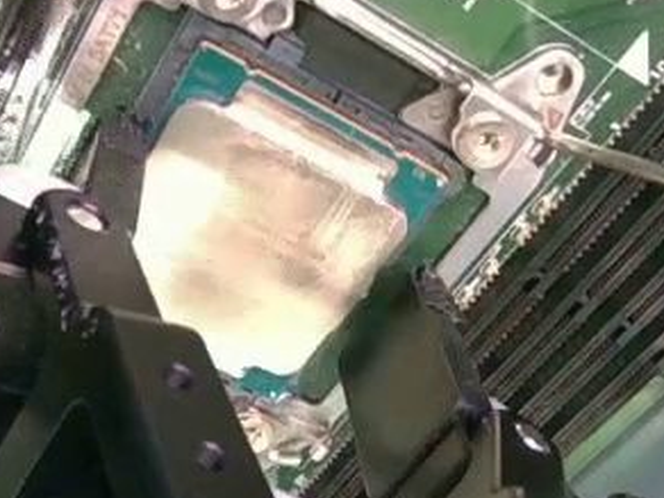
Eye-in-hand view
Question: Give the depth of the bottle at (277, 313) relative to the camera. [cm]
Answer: I don't see a bottle.

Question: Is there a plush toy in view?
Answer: no

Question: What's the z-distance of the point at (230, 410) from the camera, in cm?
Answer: 8.4 cm

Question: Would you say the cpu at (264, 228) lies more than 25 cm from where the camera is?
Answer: no

